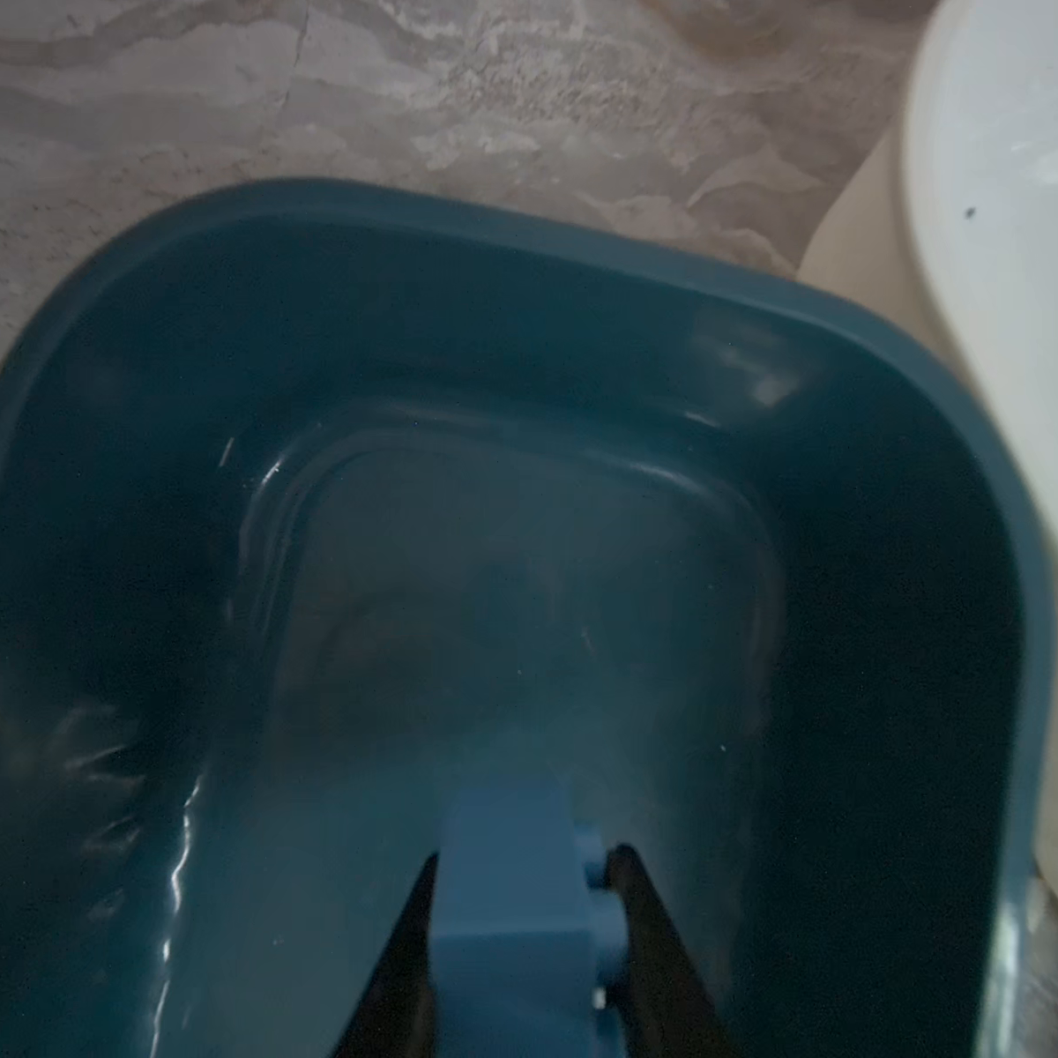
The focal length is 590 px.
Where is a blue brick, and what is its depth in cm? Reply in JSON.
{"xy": [512, 883], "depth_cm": 7.4}
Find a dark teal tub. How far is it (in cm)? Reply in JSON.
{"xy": [433, 213], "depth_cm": 9.0}
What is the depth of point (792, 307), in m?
0.092
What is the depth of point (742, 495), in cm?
14.6
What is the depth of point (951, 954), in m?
0.093
